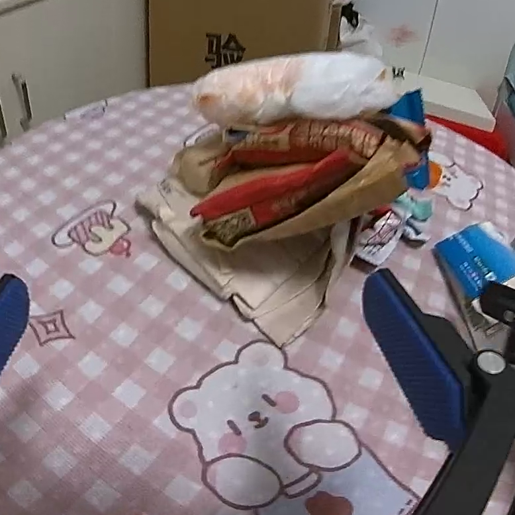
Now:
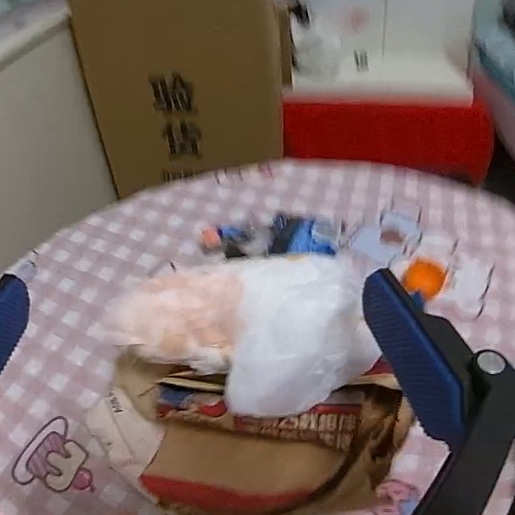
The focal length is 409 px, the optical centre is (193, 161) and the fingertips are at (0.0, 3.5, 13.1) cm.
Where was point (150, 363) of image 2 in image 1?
[223, 121]
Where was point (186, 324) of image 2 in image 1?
[260, 82]
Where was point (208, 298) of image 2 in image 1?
[278, 66]
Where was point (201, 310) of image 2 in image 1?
[272, 73]
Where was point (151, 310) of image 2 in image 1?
[234, 74]
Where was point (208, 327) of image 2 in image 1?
[277, 83]
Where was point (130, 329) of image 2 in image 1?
[215, 86]
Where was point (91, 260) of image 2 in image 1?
[138, 121]
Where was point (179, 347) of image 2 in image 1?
[252, 97]
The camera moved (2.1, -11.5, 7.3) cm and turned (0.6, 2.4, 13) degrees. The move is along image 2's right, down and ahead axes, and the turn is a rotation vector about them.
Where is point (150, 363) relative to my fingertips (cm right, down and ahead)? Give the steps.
In image 1: (223, 121)
Lens distortion: too large to triangulate
Depth ≈ 19.3 cm
Right of the camera ≈ -2.2 cm
Down from the camera ≈ 10.4 cm
Offset = (right, down, depth) − fingertips = (-2.2, 10.4, 19.3) − (0.0, 3.5, 13.1) = (-2.2, 6.9, 6.2) cm
Would the fingertips close on that exact spot? no
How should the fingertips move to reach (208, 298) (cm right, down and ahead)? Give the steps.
In image 1: (278, 66)
Lens distortion: small
Corrected for the turn = (278, 66) rotated by (-0.6, -2.4, -13) degrees = (237, 56)
Shift in y = 56 − 298 = -242 px
Pixels from centre = 56 − 161 = -105 px
Depth = (focal length × move down − pixels from centre × move ahead) ÷ shift = (409 × (-11.5) − (-105) × 7.3) ÷ (-242) = (-4703.5 − (-766.5)) ÷ (-242) = -3937 ÷ (-242) = 16.3 cm
Right of the camera ≈ 0.6 cm
Down from the camera ≈ 5.6 cm
Offset = (right, down, depth) − fingertips = (0.6, 5.6, 16.3) − (0.0, 3.5, 13.1) = (0.6, 2.1, 3.2) cm
Would the fingertips close on that exact spot? no
